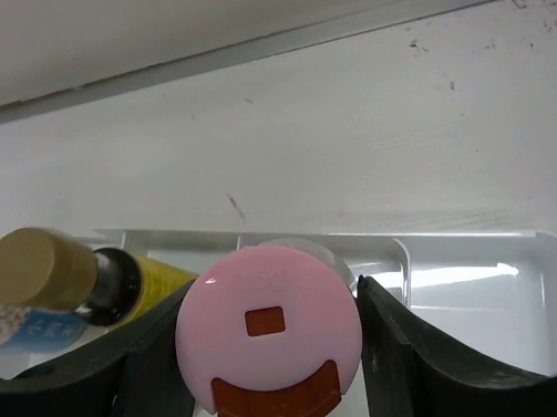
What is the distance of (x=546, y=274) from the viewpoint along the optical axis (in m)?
0.252

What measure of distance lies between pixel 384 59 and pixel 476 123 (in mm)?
85

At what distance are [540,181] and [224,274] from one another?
0.815 feet

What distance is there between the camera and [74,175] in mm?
358

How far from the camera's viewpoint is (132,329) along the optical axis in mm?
99

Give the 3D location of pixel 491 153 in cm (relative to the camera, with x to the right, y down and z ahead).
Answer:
(14.3, -3.7, 28.8)

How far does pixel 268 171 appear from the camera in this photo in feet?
1.053

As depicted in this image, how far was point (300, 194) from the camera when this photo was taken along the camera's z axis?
0.310 m

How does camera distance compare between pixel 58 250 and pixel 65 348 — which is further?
pixel 65 348

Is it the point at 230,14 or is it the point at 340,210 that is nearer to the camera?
the point at 340,210

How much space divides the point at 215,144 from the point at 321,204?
9.7cm

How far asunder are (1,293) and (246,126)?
0.718ft

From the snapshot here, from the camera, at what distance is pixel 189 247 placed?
0.303m

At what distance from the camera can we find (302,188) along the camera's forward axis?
31.1cm

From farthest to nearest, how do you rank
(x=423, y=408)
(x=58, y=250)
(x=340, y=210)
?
(x=340, y=210) > (x=58, y=250) > (x=423, y=408)

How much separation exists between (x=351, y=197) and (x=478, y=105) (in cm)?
11.0

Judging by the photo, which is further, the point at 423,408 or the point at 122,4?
the point at 122,4

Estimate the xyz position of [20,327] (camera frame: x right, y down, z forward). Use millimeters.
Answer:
(-127, 59, 216)

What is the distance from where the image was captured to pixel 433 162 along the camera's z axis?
11.64 inches

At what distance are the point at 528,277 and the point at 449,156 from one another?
93mm

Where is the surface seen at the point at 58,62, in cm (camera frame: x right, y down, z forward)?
(-18.1, -12.0, 37.2)

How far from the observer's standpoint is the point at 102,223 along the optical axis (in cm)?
33.7

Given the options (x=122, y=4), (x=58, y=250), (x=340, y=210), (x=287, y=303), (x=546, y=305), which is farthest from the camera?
(x=122, y=4)
